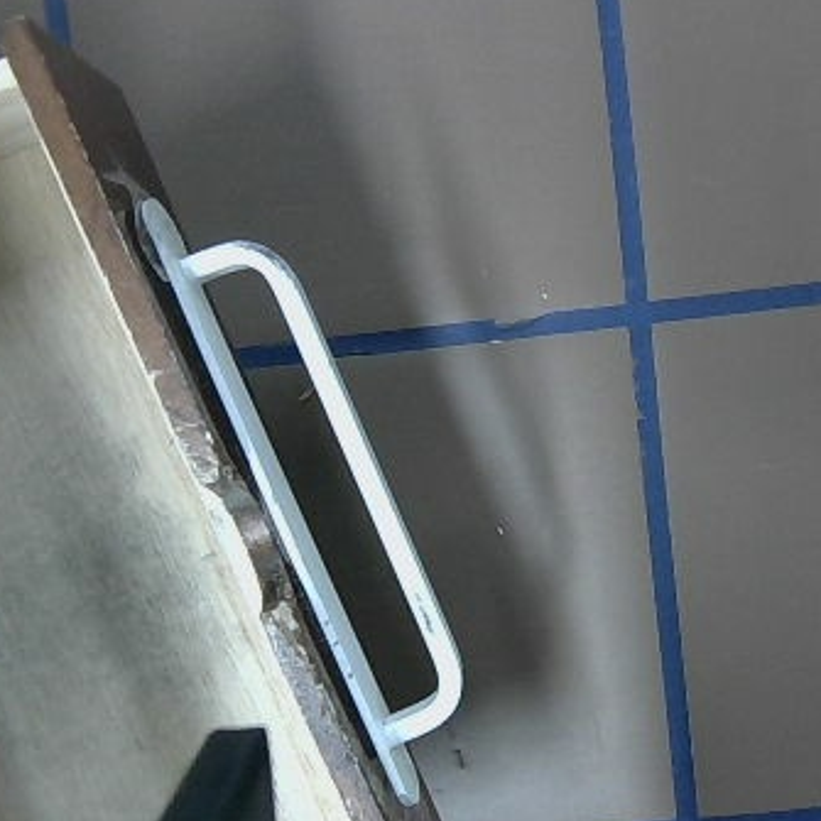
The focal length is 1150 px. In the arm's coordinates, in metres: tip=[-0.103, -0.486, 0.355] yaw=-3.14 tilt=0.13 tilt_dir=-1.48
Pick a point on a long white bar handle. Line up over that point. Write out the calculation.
Long white bar handle: pixel (207, 265)
Going straight down, the gripper lands at: (588, 497)
Offset right in the image ≈ -0.116 m
Offset up in the image ≈ 0.087 m
Image right, in the arm's axes = (cos(yaw), sin(yaw)) = (cos(-3.14), sin(-3.14)) = (-1.000, -0.002)
Image up, in the arm's axes = (-sin(yaw), cos(yaw)) = (0.002, -1.000)
Move = offset right × image right + offset up × image up = -0.116 × (-1.000, -0.002) + 0.087 × (0.002, -1.000) = (0.116, -0.087) m
Goal = tip + move = (-0.103, -0.486) + (0.116, -0.087) = (0.013, -0.573) m
Length of the move = √(0.116² + (-0.087)²) = 0.145 m
Lined up before moving (within 0.02 m)? 0.145 ≥ 0.02, so no
